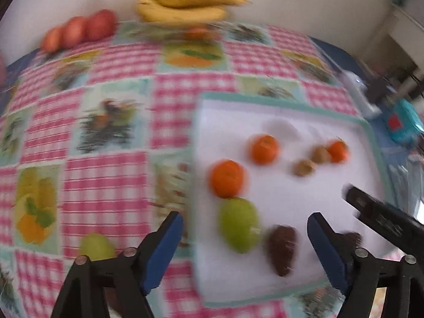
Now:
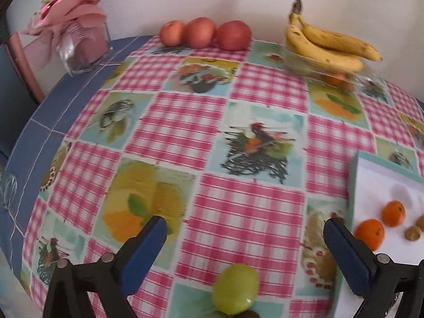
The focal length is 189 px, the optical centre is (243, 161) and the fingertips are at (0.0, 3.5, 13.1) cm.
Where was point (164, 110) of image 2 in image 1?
[41, 115]
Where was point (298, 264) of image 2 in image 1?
[151, 224]
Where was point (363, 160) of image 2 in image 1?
[211, 101]
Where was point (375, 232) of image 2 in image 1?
[225, 173]
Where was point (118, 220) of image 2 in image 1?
[23, 224]
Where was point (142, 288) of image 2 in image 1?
[50, 278]
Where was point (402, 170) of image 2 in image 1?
[273, 101]
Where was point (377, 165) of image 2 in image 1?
[234, 102]
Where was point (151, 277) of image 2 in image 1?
[52, 266]
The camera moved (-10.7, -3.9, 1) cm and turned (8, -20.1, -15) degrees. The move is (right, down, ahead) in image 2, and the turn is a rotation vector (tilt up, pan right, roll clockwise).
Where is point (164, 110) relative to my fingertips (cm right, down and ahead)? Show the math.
In image 1: (41, 115)
Lens distortion: too large to triangulate
Depth by eye ≈ 26.9 cm
Right of the camera ≈ -12.3 cm
Down from the camera ≈ -8.1 cm
From the fingertips = (right, down, depth) − fingertips = (-12.3, -8.1, 26.9) − (0.0, 3.5, 13.1) = (-12.3, -11.6, 13.8) cm
Is that point where the fingertips would close? no
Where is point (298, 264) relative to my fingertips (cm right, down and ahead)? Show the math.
In image 1: (151, 224)
Lens distortion: too large to triangulate
Depth by eye ≈ 17.6 cm
Right of the camera ≈ 5.9 cm
Down from the camera ≈ 11.0 cm
From the fingertips = (right, down, depth) − fingertips = (5.9, 11.0, 17.6) − (0.0, 3.5, 13.1) = (5.9, 7.5, 4.5) cm
Is that point where the fingertips would close? no
